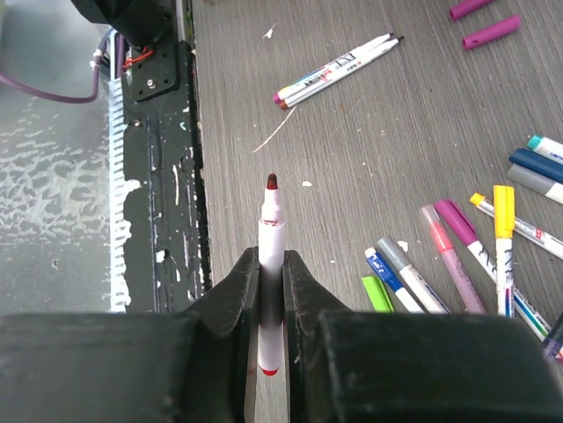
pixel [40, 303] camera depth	44.2 cm
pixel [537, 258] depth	25.7 cm
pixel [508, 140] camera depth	27.9 cm
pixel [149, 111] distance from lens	43.8 cm
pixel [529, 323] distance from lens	24.5 cm
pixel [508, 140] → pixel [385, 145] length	9.7 cm
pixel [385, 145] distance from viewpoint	31.7 cm
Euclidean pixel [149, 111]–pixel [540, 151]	41.3 cm
